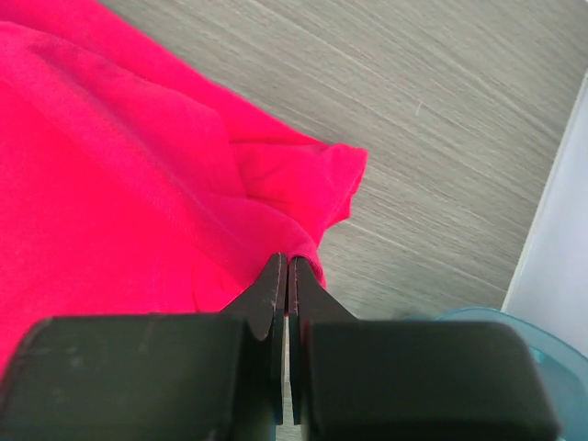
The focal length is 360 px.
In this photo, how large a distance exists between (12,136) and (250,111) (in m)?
0.15

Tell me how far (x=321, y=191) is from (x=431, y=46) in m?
0.18

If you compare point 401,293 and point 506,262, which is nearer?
point 401,293

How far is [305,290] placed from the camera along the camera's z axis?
10.0 centimetres

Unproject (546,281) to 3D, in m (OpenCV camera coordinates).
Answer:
(0.270, 0.066, 0.383)

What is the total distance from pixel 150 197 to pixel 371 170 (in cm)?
18.0

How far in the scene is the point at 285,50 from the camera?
0.28 metres

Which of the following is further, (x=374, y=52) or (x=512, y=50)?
(x=512, y=50)

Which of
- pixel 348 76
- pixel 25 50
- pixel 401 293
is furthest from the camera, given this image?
pixel 401 293

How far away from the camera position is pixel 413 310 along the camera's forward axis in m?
0.33

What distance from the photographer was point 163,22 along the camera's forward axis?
0.25 m

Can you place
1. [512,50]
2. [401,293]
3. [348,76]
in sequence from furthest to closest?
1. [512,50]
2. [401,293]
3. [348,76]

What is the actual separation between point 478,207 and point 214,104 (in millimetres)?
265

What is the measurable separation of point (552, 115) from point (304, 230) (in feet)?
1.05

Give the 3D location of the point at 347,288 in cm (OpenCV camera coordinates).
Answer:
(4.5, 5.9, 30.9)

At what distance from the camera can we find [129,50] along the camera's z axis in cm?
23.9

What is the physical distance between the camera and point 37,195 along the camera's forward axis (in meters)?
0.23

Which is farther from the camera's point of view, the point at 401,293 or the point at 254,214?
the point at 401,293

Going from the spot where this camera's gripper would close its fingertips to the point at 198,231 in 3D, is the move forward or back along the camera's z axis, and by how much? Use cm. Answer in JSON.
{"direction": "forward", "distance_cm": 8.7}

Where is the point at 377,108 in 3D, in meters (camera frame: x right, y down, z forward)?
(0.070, -0.096, 0.308)

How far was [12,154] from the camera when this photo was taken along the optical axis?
22.5cm

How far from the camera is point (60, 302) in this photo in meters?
0.24

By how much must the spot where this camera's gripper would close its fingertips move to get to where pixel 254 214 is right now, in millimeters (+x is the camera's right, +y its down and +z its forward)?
(-26, -22, 105)

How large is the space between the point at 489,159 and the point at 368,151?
0.447 feet

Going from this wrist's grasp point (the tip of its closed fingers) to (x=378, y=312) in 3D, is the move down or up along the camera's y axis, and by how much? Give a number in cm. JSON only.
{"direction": "down", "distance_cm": 6.5}

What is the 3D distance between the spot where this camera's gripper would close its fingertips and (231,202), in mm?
120

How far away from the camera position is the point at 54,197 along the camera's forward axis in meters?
0.23
